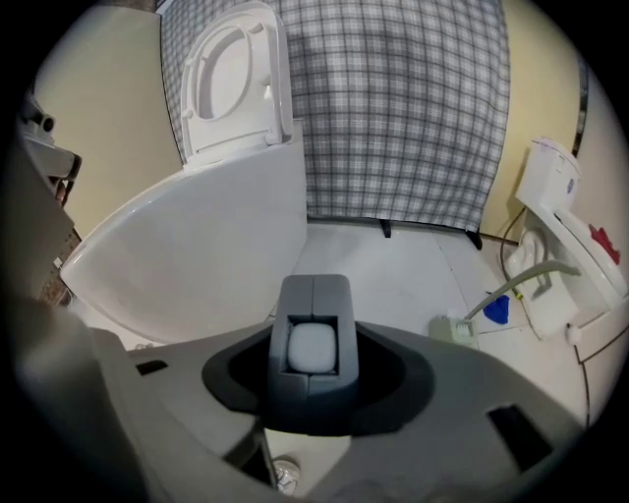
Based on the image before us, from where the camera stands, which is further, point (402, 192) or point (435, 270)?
point (402, 192)

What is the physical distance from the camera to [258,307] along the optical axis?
38.0 cm

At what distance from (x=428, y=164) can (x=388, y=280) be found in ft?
1.72

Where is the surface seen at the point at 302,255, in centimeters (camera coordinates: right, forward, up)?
(-5.6, 65.4, -3.2)

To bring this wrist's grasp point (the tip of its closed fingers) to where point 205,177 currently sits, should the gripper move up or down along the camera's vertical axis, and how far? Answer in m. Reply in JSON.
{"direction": "up", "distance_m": 0.151}

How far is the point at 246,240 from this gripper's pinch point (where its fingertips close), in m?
0.23

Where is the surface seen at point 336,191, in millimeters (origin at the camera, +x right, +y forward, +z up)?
(105, 679, 278)

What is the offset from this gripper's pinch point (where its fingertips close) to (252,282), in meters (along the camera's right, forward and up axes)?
(-0.142, 0.224, -0.027)

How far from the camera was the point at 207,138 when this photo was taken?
1.127 ft

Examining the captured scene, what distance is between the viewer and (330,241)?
70.8 cm

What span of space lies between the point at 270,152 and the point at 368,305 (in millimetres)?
522

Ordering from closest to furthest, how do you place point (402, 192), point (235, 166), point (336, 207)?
point (235, 166)
point (402, 192)
point (336, 207)

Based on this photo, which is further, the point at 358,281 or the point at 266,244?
the point at 358,281

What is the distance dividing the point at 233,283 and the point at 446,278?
74.9cm

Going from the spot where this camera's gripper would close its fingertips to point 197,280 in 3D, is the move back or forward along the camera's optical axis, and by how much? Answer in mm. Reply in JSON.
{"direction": "forward", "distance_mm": 78}

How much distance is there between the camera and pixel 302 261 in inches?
24.83

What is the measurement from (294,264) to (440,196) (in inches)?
29.59

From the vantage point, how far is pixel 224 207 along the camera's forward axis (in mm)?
213

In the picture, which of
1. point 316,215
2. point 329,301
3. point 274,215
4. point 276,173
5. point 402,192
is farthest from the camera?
point 316,215

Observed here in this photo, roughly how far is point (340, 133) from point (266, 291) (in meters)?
0.65

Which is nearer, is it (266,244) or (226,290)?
(226,290)

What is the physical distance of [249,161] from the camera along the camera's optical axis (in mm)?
235

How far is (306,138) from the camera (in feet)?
1.77

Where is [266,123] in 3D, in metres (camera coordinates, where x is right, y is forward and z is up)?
(-0.124, 0.304, 0.325)

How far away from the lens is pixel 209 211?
0.19 metres

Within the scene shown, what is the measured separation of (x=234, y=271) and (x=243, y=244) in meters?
0.06

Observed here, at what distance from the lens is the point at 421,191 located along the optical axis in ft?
1.87
